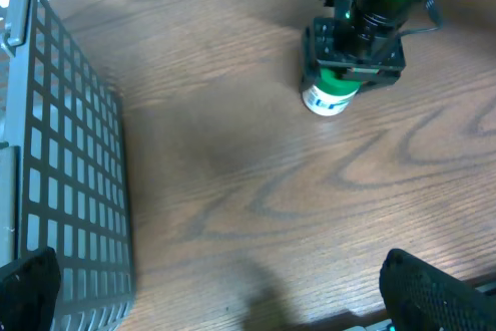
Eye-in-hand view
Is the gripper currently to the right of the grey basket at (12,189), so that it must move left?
yes
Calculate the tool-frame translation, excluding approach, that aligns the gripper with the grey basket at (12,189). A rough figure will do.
The gripper should go 13 centimetres to the left and 4 centimetres down.
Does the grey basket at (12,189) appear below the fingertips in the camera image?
No.
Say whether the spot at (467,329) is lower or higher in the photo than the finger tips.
The spot at (467,329) is lower in the photo.
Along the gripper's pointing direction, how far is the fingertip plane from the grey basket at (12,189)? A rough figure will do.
10 centimetres or so.
